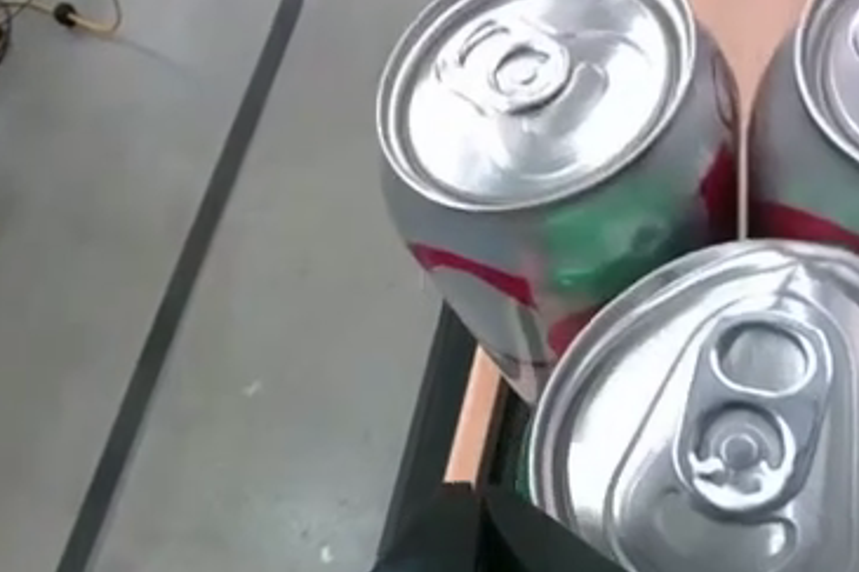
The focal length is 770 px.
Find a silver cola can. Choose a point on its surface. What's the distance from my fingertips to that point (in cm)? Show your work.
Where the fingertips would meet: pixel (479, 517), depth ≈ 11.0 cm
Silver cola can: pixel (556, 116), depth ≈ 12.2 cm
Forward = object depth - fingertip depth = 12.2 - 11.0 = 1.2 cm
Right of the fingertips ≈ 1.3 cm
Down from the fingertips ≈ -6.2 cm
Total distance = √(forward² + right² + down²) = √(1.2² + 1.3² + (-6.2)²) = 6.4 cm
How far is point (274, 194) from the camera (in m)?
1.674
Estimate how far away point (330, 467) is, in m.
1.404
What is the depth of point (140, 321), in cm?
169.9
